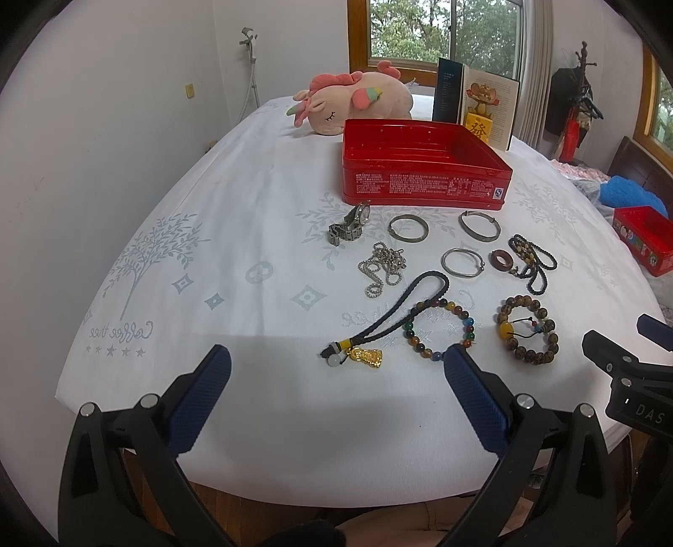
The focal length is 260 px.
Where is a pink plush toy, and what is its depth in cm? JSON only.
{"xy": [332, 99], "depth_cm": 47.5}
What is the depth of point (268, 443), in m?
0.158
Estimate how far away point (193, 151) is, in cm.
128.0
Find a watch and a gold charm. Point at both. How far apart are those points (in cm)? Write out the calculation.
Watch: at (349, 230), depth ≈ 29.5 cm
Gold charm: at (372, 357), depth ≈ 19.9 cm
Difference across the image ≈ 11.9 cm
Depth difference = 29.5 − 19.9 = 9.6 cm
Total distance = √(difference across the image² + depth difference²) = √(11.9² + 9.6²) = 15.3 cm
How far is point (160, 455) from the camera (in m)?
0.041
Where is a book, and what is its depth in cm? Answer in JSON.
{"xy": [475, 99], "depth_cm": 44.6}
